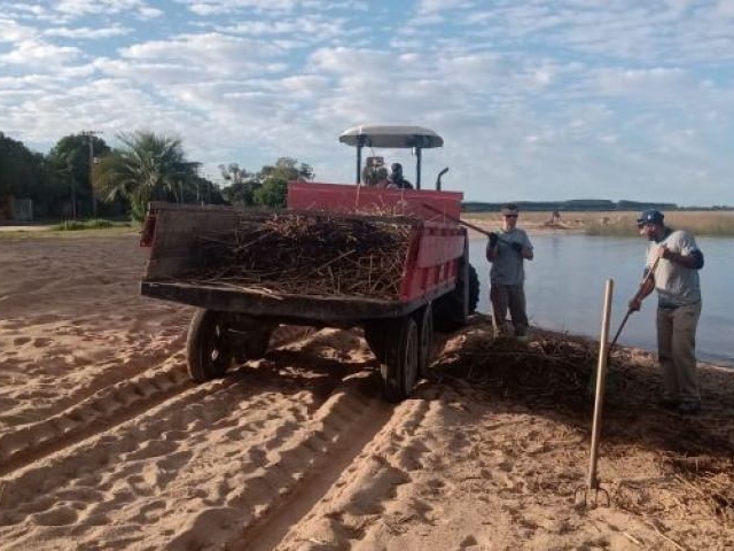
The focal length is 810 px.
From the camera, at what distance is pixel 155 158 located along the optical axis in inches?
1624

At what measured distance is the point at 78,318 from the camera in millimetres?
9583

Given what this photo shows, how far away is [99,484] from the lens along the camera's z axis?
4316 mm

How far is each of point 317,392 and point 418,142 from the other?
17.1 feet

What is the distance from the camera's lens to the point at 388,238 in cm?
655

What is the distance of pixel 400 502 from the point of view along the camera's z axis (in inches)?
168

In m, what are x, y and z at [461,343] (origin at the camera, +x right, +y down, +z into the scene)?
(1.07, 0.77, 9.13)

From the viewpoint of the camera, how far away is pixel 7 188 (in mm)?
45463

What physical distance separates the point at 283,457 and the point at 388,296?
1.66 metres

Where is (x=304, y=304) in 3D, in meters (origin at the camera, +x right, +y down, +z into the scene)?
(-0.46, 0.21, 6.00)

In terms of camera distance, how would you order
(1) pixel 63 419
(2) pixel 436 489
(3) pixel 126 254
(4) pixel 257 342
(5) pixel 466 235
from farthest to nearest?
1. (3) pixel 126 254
2. (5) pixel 466 235
3. (4) pixel 257 342
4. (1) pixel 63 419
5. (2) pixel 436 489

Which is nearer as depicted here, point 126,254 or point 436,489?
point 436,489

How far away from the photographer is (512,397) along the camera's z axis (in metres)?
6.99

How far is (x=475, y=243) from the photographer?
40375 mm

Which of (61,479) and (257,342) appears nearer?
(61,479)

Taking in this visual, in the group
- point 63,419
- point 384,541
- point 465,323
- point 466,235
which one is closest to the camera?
point 384,541

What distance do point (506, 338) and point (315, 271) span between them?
2.50 meters

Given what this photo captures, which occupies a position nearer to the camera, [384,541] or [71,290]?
[384,541]

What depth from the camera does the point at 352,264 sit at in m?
6.54

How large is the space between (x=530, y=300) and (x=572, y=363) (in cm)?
1102

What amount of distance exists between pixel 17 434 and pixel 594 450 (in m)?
3.42

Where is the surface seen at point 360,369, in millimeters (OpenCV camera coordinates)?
(-57, 891, 7778)

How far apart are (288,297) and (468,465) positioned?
189 centimetres
